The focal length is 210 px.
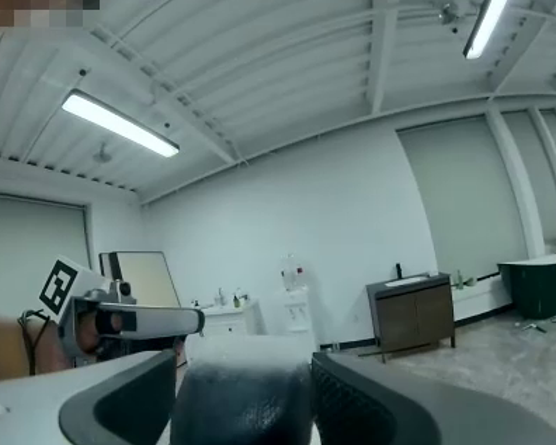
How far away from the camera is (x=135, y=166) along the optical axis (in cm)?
264.4

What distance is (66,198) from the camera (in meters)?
2.12

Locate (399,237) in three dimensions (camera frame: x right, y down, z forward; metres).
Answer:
(1.492, 0.158, 2.462)

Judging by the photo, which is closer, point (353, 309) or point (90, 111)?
point (90, 111)

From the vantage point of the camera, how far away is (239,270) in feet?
9.67

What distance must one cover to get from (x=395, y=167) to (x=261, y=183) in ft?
5.87

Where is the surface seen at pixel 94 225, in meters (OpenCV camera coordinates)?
(-2.688, -0.039, 2.466)

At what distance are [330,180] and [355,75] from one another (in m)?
1.28

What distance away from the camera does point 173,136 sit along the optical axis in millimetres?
2373

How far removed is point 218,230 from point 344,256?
184.1cm

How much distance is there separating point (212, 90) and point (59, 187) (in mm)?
2400

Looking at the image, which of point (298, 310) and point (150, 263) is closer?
point (298, 310)

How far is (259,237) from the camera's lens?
293.6 centimetres

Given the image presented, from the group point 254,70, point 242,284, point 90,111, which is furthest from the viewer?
point 242,284

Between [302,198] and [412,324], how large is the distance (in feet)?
6.43

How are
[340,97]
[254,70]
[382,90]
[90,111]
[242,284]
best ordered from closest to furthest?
[90,111]
[254,70]
[382,90]
[340,97]
[242,284]

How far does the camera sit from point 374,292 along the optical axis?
78.61 inches

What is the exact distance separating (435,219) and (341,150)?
1.54 m

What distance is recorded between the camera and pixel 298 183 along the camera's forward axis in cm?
289.6

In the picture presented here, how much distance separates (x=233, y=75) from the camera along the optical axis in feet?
5.93

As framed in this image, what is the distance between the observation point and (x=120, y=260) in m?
2.47

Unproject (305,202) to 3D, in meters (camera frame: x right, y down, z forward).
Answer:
(0.364, -0.263, 2.837)

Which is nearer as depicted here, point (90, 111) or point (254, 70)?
point (90, 111)
